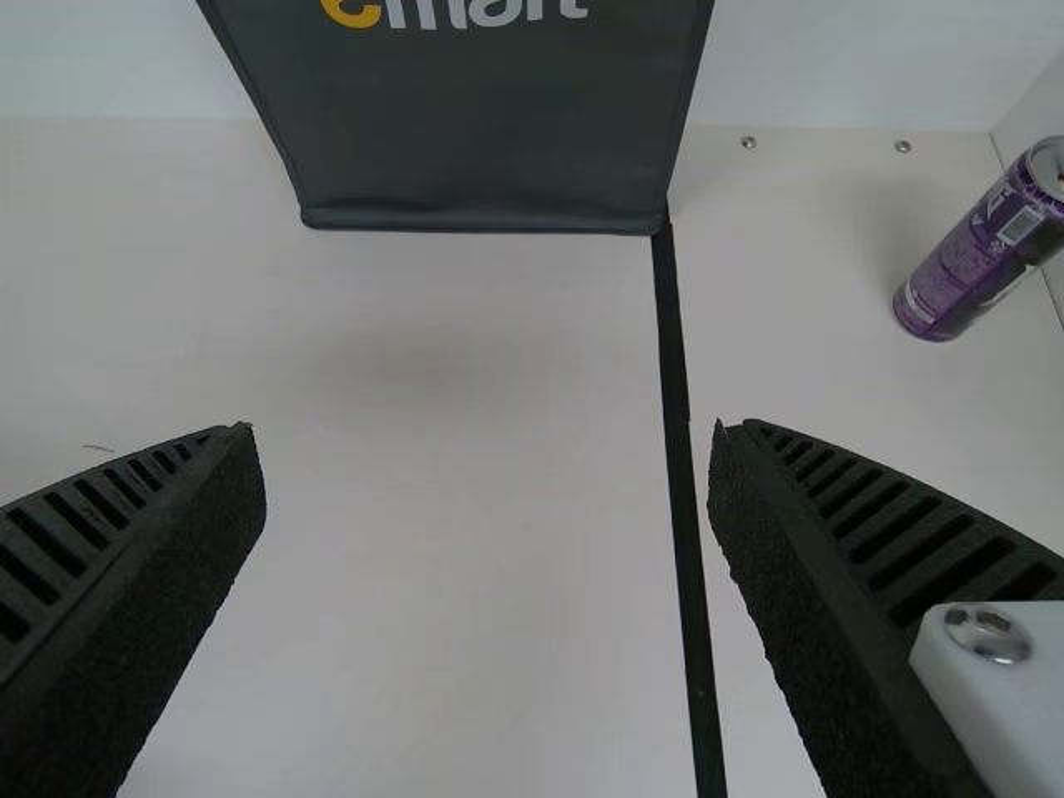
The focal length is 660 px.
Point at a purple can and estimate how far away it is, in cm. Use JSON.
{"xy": [973, 260], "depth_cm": 42.6}
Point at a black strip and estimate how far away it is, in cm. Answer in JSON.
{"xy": [677, 433], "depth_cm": 46.9}
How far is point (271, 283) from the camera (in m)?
0.519
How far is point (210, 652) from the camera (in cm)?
40.3
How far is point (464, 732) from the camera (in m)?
0.386
